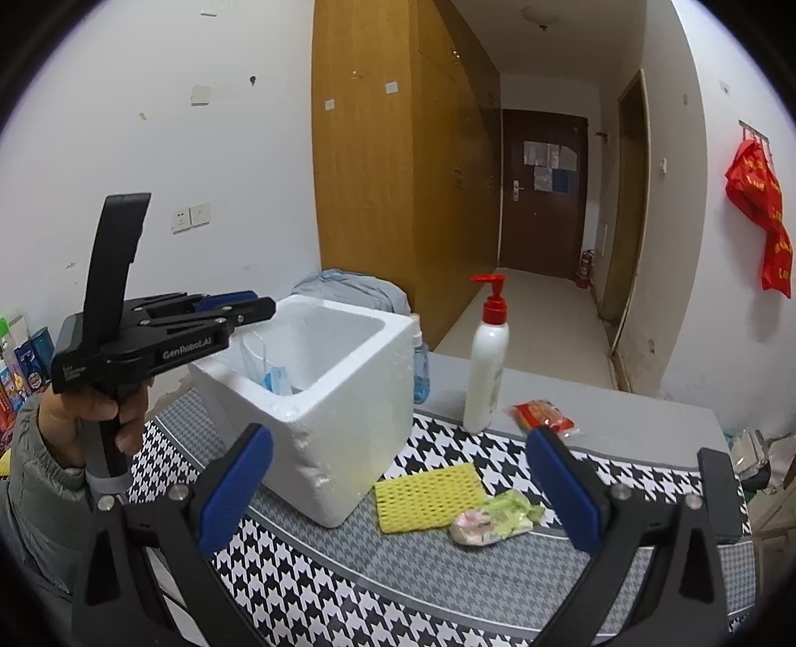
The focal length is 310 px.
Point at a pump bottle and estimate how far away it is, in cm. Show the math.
Pixel: (485, 373)
Edge pixels: (470, 352), (505, 355)
Size in pixels = sqrt((505 - 470)^2 + (355 - 352)^2) = 35 px
Physical size: about 4.0 cm
Distance from the camera = focal length * physical size / size in pixels = 310 * 4.0 / 35 = 35.4 cm
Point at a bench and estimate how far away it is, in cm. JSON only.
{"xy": [348, 572], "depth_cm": 21.7}
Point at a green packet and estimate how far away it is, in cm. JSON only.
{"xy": [492, 515], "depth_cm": 23.7}
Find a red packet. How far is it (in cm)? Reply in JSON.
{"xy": [543, 415], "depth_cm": 36.1}
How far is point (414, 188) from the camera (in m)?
1.272
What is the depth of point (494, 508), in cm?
24.3
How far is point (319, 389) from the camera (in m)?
0.209
